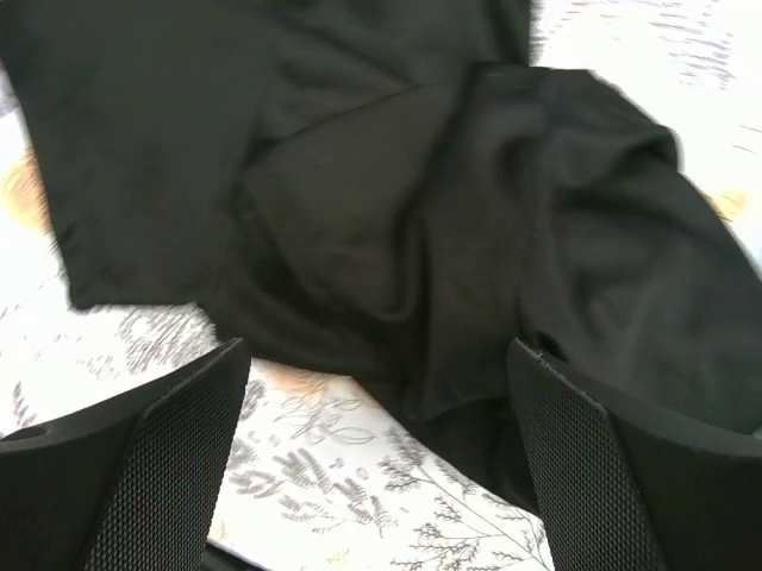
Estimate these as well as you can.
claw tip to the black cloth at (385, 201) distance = 0.074 metres
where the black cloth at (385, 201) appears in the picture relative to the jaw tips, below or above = above
